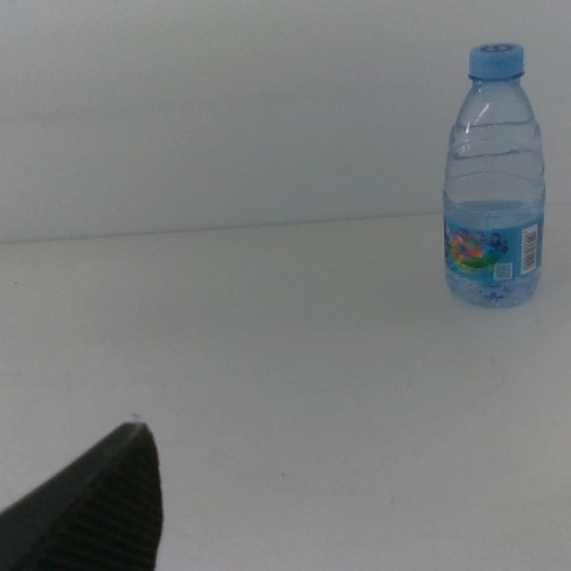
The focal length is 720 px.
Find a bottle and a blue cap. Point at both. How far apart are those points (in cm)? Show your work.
Bottle: at (492, 197), depth ≈ 45.3 cm
Blue cap: at (495, 57), depth ≈ 42.6 cm
Offset across the image ≈ 7.9 cm
Depth offset = 45.3 − 42.6 = 2.7 cm
Distance = √(offset across the image² + depth offset²) = √(7.9² + 2.7²) = 8.3 cm
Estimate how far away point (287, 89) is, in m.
0.59
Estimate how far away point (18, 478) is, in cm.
38.0
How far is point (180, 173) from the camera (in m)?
0.63
